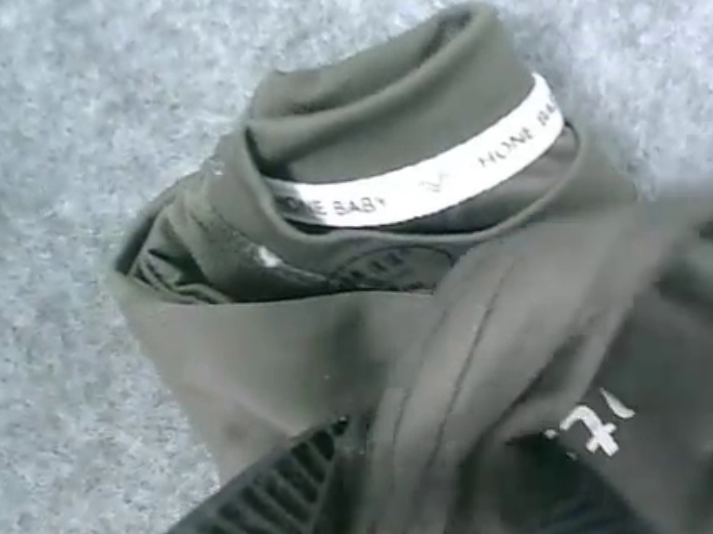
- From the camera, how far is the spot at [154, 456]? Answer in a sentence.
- That's 190 millimeters.
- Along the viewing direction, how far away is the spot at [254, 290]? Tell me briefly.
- Somewhere near 158 millimeters.
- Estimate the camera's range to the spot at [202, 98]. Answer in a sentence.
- It's 172 millimeters away.
